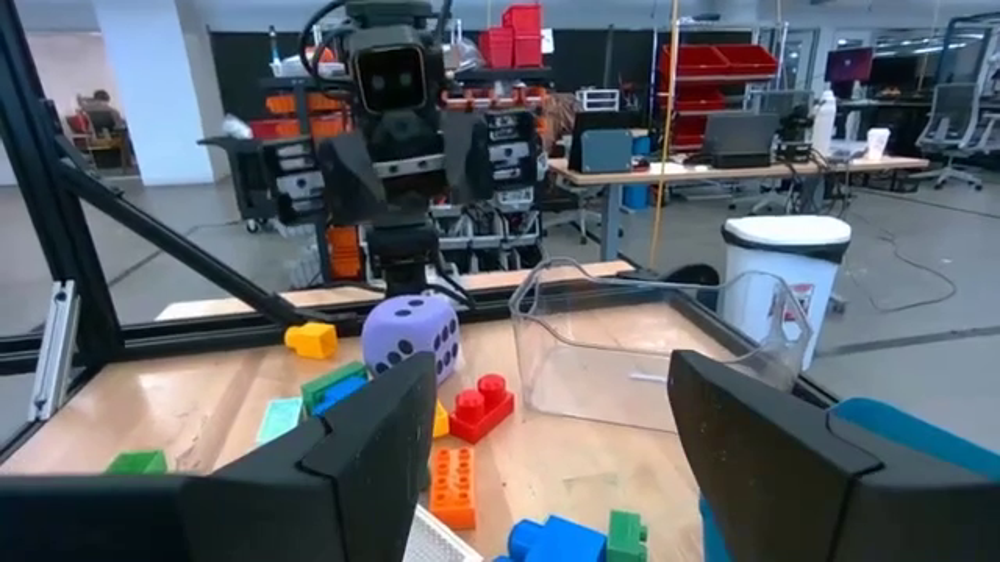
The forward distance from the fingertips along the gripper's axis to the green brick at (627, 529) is 5.7 in.
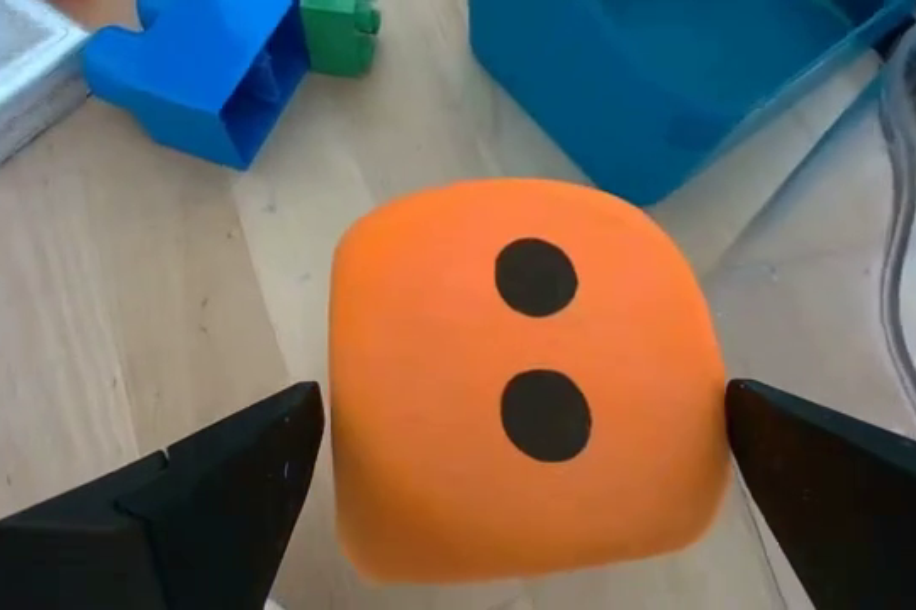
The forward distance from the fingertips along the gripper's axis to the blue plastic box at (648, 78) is 2.8 in.
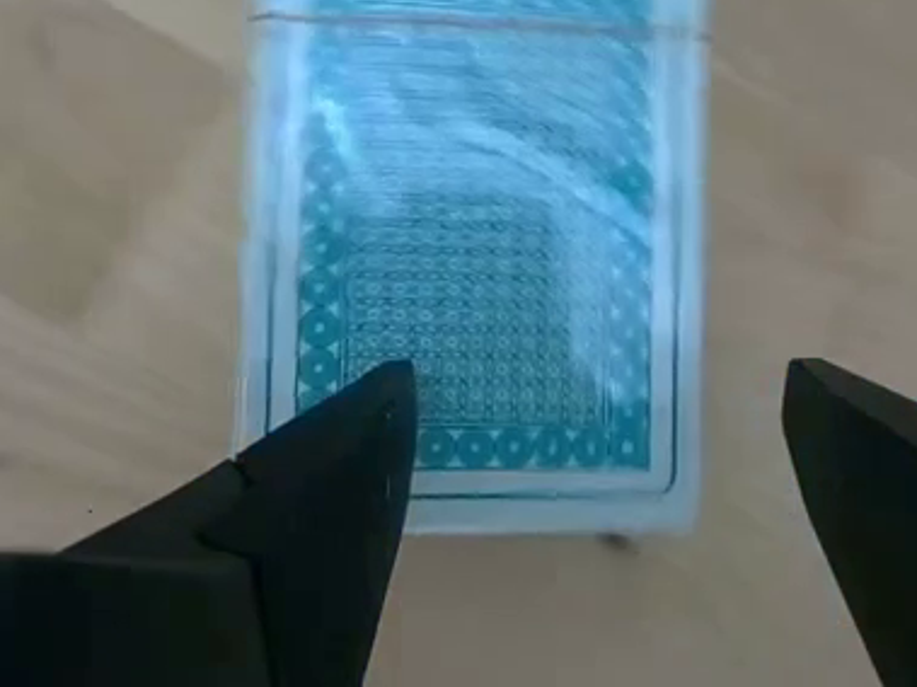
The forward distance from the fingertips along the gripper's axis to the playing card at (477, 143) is 0.8 in.
